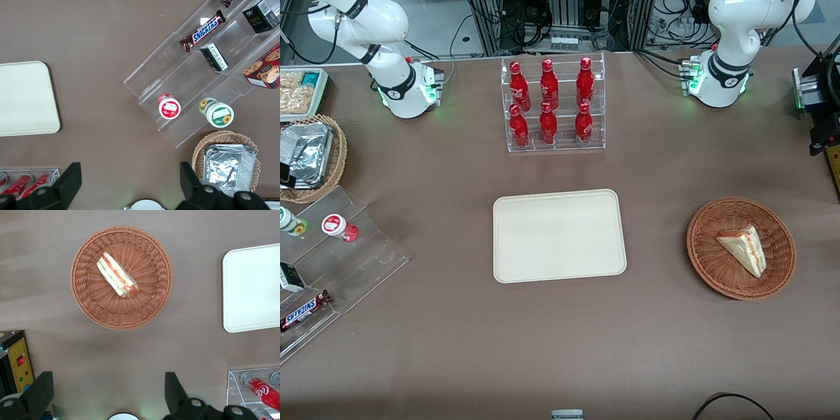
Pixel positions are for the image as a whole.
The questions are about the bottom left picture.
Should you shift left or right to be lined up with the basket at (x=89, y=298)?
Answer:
Relative to my fingers, the basket at (x=89, y=298) is on my left.
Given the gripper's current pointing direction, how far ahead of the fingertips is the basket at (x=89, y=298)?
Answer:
Ignoring sideways offset, the basket at (x=89, y=298) is ahead of the fingertips along the approach axis by 43.7 cm.
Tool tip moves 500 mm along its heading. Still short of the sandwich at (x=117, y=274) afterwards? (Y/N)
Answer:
N.
